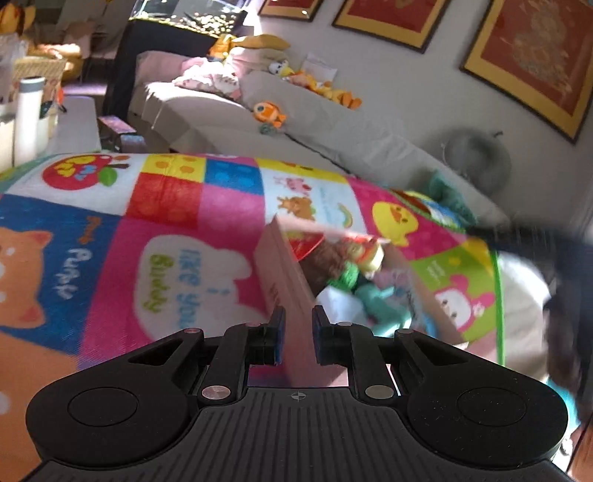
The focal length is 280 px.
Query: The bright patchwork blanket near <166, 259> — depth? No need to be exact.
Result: 268 mm.
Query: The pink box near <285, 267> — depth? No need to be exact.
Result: 259 mm.
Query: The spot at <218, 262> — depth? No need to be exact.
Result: 303 mm.
